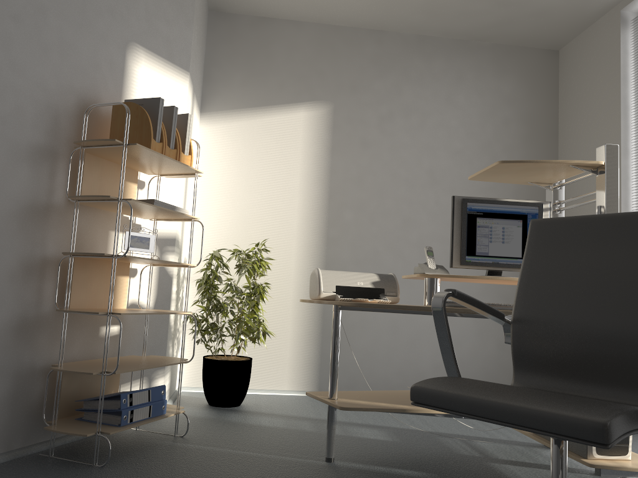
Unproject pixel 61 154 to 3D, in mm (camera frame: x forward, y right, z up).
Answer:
(2577, -1199, 394)

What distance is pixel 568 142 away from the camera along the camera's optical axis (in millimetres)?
4554

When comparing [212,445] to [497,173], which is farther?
[497,173]

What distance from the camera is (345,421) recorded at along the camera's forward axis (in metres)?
3.38

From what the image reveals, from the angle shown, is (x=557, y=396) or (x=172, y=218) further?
(x=172, y=218)

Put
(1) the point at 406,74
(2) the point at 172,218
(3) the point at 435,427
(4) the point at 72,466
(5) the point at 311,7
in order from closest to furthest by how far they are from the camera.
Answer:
(4) the point at 72,466 → (2) the point at 172,218 → (3) the point at 435,427 → (5) the point at 311,7 → (1) the point at 406,74

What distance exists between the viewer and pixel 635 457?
7.77 feet

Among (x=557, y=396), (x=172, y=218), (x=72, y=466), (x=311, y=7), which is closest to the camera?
(x=557, y=396)

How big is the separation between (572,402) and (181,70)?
3.03 metres

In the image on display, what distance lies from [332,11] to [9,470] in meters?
3.71

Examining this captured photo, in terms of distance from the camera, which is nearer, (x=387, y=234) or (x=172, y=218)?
(x=172, y=218)

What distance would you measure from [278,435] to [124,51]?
222cm

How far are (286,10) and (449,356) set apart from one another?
3.58 metres

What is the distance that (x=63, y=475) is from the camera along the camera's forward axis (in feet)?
7.06

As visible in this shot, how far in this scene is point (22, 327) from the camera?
2.38 metres

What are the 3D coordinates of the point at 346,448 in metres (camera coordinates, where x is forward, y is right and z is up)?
(2.77, 0.14, -1.05)

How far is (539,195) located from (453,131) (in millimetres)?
900

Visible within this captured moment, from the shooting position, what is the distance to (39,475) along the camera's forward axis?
2.14m

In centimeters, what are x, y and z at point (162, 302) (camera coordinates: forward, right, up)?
(332, -94, -38)

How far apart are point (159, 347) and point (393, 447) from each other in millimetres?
1475

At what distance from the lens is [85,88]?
271 cm

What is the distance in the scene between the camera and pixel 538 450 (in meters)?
2.93

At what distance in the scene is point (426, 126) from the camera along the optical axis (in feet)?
15.0
